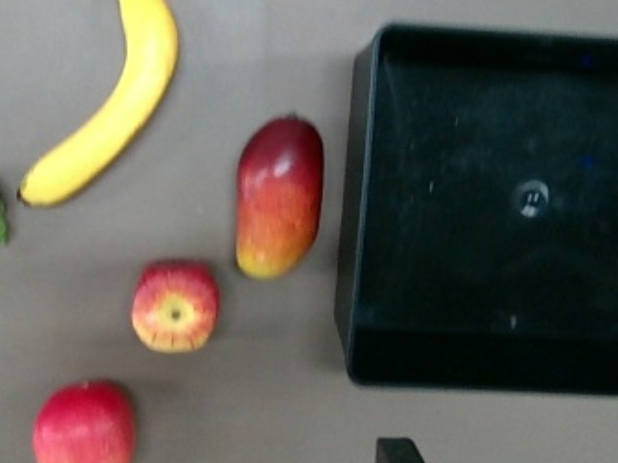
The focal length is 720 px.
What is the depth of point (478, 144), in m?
0.555
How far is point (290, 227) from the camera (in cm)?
50.9
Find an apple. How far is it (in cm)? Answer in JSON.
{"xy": [178, 297], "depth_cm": 50.6}
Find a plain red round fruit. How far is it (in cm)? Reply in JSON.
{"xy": [83, 436], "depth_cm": 51.3}
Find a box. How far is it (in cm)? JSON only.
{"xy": [570, 205], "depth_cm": 56.2}
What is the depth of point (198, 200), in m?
0.557
